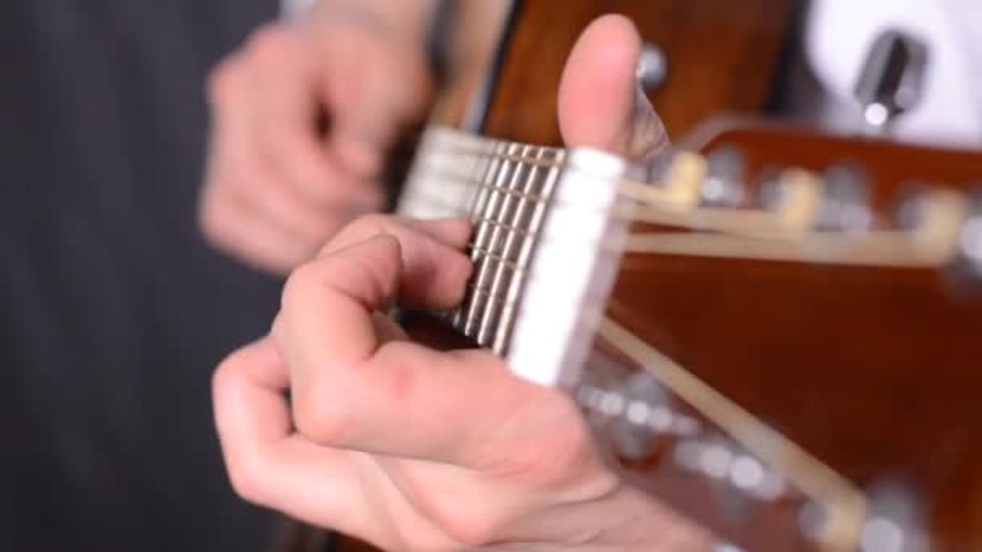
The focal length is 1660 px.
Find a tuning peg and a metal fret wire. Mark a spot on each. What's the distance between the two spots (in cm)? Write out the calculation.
Tuning peg: pixel (890, 78), depth ~ 34.8 cm
Metal fret wire: pixel (498, 228), depth ~ 37.2 cm
Offset across the image ~ 8.7 cm
Depth offset = 37.2 - 34.8 = 2.4 cm
Total distance = sqrt(offset across the image**2 + depth offset**2) = sqrt(8.7**2 + 2.4**2) = 9.0 cm
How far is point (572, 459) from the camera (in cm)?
34.9
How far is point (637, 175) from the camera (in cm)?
32.9
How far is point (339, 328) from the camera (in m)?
0.341
